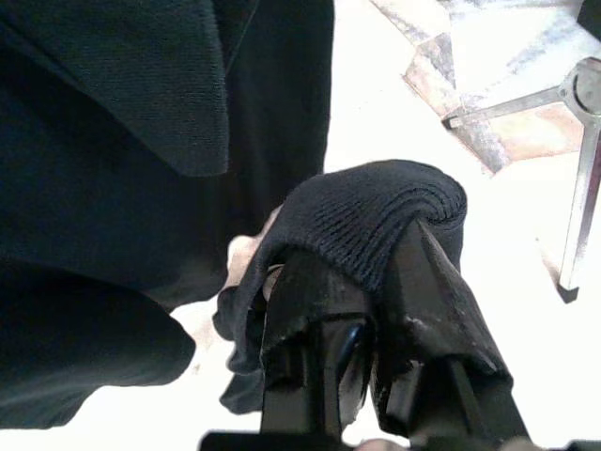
> Point [109, 56] is how far from the camera (cm)? Round it. Return JSON.
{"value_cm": 9}
> For point [557, 97] and point [254, 435], which is farther from the camera? Return JSON.
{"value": "point [557, 97]"}
> Estimate the distance from the camera to point [120, 55]. Report lengths in cm. Round it. Return JSON.
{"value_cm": 9}
> Does point [177, 104] or point [379, 25] sit farther from the camera? Return JSON.
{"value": "point [379, 25]"}
> How far from the camera would you say point [188, 63] is (cm)? Round it. Return JSON.
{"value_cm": 9}
